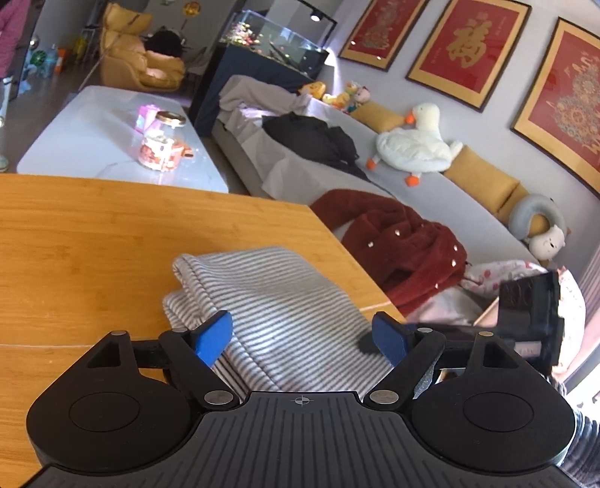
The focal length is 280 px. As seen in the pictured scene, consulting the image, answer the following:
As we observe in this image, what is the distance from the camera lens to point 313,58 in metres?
2.375

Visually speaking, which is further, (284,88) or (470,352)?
(284,88)

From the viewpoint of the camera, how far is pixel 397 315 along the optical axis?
41.0 cm

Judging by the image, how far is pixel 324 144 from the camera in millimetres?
1413

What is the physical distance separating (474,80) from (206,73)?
2264mm

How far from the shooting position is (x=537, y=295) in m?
0.172

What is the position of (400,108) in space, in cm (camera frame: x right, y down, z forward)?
(73.9, -102.6, 179.5)

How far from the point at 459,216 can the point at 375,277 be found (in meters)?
0.812

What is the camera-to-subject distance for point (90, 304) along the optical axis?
188 millimetres

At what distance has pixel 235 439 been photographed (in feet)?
0.155

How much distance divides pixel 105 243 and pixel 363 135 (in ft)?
5.982

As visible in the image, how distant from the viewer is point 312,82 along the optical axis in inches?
95.46

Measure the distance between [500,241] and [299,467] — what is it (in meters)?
1.432

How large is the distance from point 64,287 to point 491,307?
2.854ft

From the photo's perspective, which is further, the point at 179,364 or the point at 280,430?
the point at 179,364

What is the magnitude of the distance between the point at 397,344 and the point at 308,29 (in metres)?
3.667

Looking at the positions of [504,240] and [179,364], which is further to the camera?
[504,240]

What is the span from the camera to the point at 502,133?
1238 millimetres

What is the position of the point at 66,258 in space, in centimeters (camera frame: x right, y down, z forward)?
(-22.8, 1.0, 20.3)

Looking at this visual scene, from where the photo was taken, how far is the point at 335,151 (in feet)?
4.702

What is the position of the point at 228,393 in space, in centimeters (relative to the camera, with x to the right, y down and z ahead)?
(-1.8, 3.6, 6.2)

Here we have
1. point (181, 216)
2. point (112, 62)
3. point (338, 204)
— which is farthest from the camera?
point (112, 62)

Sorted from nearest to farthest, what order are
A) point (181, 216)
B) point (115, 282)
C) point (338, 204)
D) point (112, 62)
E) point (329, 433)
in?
1. point (329, 433)
2. point (115, 282)
3. point (181, 216)
4. point (338, 204)
5. point (112, 62)
